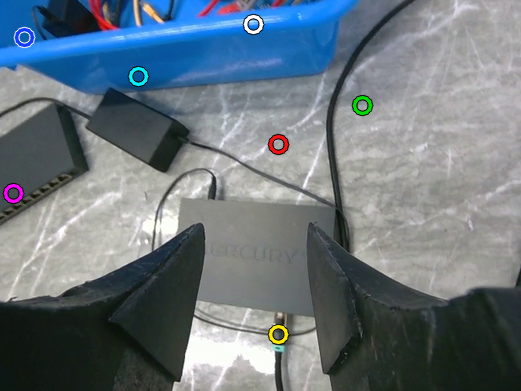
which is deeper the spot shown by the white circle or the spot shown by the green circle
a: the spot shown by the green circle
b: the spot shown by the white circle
a
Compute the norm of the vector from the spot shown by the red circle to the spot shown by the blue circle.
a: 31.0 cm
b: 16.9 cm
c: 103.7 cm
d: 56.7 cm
a
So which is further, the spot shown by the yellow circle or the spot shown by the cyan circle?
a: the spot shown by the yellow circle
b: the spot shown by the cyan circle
b
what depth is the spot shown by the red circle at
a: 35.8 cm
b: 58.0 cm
a
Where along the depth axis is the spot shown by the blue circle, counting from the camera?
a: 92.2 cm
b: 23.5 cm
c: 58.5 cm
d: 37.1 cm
d
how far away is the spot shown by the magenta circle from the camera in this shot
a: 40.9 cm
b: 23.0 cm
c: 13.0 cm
a
